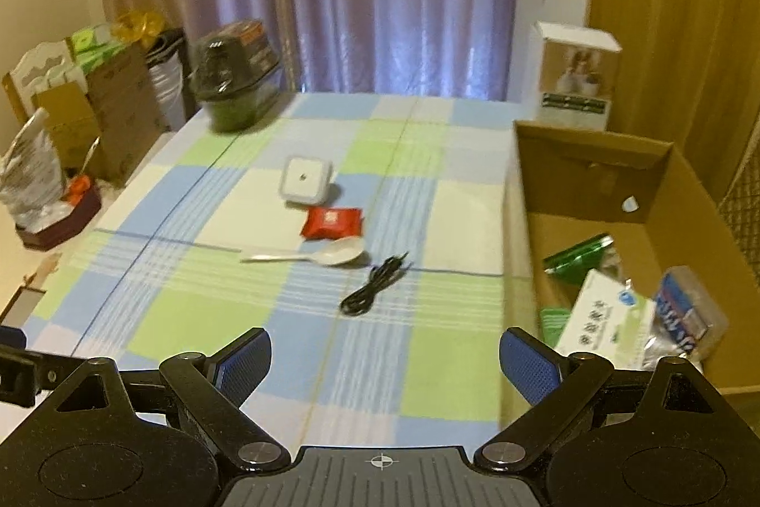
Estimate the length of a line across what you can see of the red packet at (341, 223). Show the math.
True span ≈ 7.0 cm
Endpoints: (304, 223), (362, 223)
Span in the image = 362 - 304 = 58 px
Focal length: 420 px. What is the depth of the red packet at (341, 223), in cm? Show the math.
Distance from the camera = focal length * true span / span in the image = 420 * 7.0 / 58 = 50.7 cm
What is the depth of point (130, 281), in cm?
45.1
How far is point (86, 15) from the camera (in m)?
1.458
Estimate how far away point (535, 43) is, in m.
0.592
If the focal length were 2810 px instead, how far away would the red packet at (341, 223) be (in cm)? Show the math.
Distance from the camera = focal length * true span / span in the image = 2810 * 7.0 / 58 = 339.1 cm
